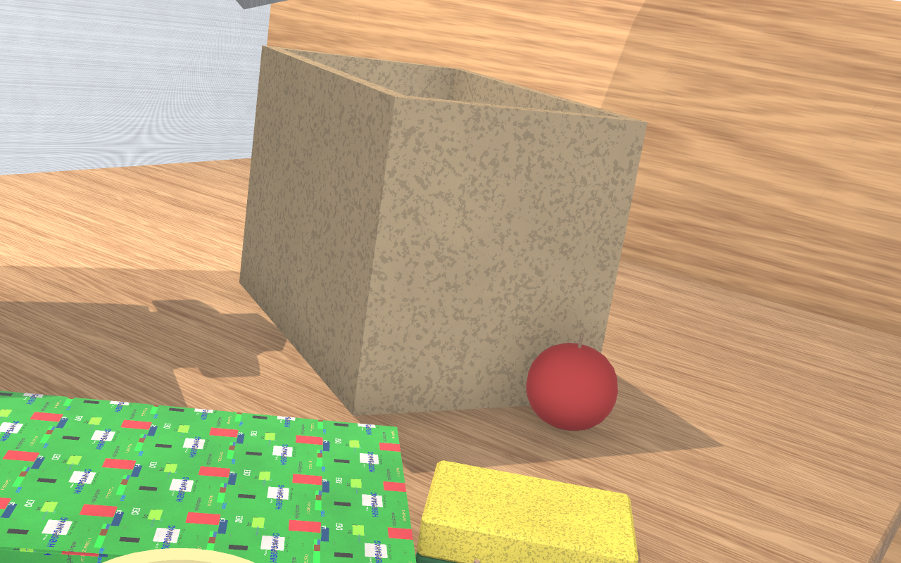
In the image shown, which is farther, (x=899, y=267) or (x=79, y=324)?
(x=899, y=267)

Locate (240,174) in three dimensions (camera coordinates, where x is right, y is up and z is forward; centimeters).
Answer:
(-29.9, 15.3, 145.1)

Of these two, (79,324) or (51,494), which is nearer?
(51,494)

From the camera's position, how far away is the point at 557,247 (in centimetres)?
73.7

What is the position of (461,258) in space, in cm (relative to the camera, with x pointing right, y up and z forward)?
(0.8, 1.6, 70.4)

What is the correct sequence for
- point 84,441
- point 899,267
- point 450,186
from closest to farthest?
point 84,441, point 450,186, point 899,267

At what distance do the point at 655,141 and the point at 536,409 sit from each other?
61.4cm

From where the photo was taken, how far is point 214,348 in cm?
78.8

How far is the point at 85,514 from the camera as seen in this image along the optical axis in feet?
1.622

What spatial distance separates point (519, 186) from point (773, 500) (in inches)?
10.64

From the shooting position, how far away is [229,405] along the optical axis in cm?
69.1

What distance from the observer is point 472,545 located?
1.723ft

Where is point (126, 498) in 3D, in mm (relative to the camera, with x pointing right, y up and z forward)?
(-163, -109, 514)

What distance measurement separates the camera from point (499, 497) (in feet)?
1.831

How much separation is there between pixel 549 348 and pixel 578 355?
0.084 ft

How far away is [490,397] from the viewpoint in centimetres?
75.2

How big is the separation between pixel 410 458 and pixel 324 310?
6.04 inches

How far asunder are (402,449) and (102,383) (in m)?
0.211

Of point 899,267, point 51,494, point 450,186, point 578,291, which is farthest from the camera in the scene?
point 899,267

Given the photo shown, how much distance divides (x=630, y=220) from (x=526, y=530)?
0.803 m

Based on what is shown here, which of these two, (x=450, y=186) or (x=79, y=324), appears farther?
(x=79, y=324)

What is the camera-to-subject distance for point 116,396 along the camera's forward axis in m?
0.678

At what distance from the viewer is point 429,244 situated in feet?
2.262
